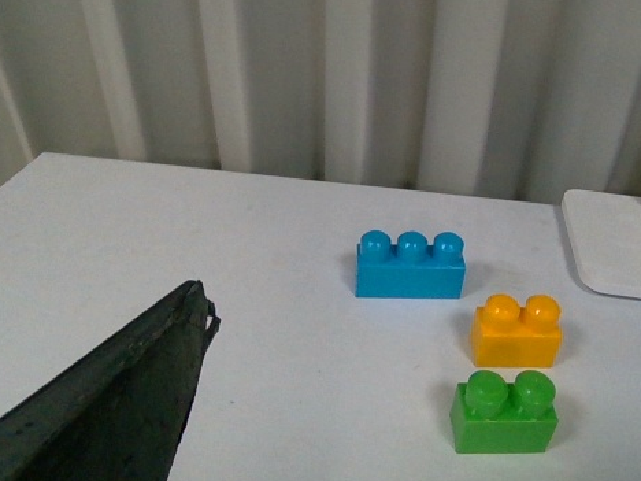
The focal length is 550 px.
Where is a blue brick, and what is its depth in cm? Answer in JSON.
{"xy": [410, 267], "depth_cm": 48.3}
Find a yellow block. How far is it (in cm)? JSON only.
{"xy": [512, 336], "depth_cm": 42.2}
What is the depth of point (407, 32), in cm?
65.1
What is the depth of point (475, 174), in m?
0.700
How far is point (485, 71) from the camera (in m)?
0.626
